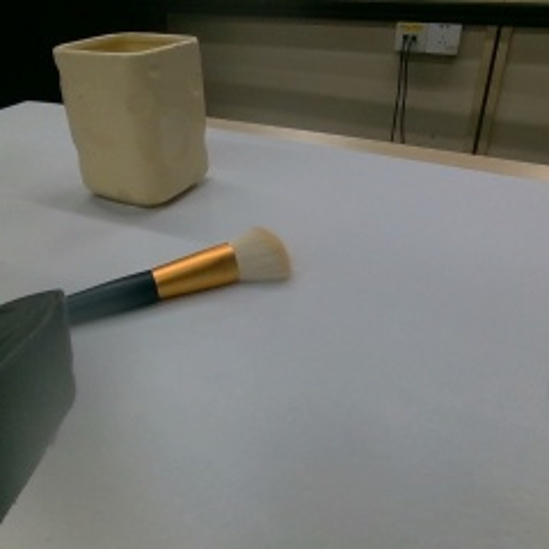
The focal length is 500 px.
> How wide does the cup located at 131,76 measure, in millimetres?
98 mm.
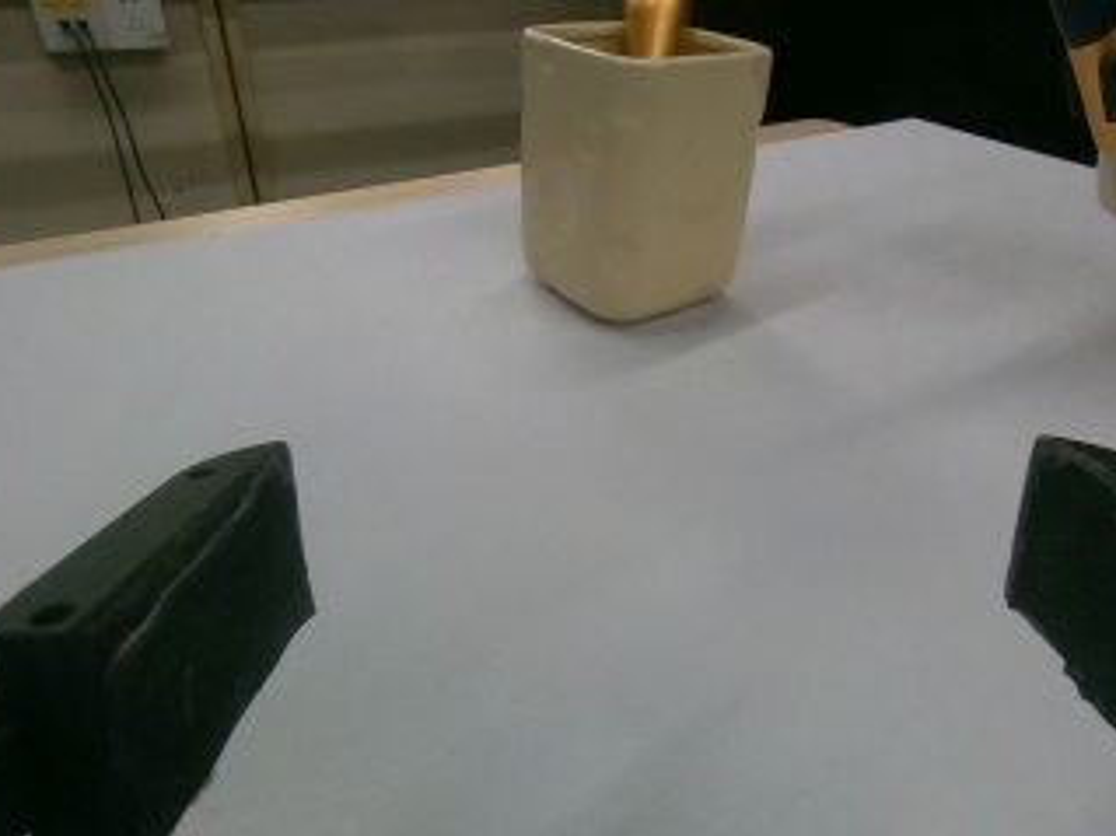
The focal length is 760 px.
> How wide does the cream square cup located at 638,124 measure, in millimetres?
98 mm.
